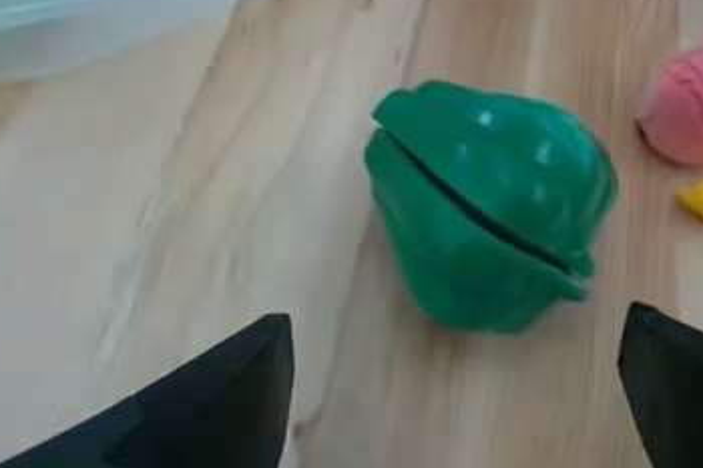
the green pepper at pixel (491, 203) real width ... 46 mm
the green pepper at pixel (491, 203) depth value ... 119 mm
